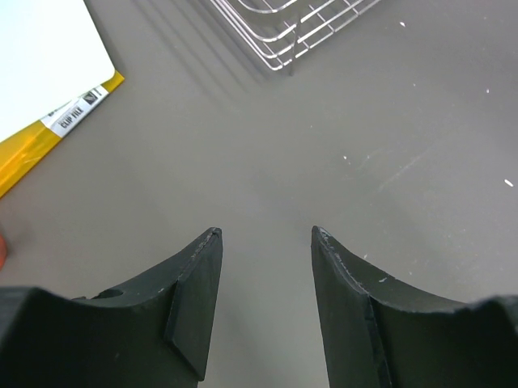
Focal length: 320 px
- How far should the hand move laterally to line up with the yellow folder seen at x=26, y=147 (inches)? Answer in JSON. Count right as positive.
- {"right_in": -10}
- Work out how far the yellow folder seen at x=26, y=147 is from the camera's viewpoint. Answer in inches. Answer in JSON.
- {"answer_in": 13}
